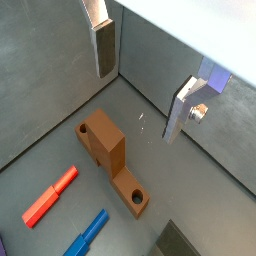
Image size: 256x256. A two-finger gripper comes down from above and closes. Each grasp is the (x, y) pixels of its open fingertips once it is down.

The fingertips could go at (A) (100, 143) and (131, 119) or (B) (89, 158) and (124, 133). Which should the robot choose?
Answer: B

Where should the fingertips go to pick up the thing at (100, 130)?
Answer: [[88, 163], [125, 129]]

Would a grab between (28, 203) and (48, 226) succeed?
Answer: Yes

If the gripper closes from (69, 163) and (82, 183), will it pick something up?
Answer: No

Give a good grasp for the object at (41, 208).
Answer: [[42, 184], [63, 213]]

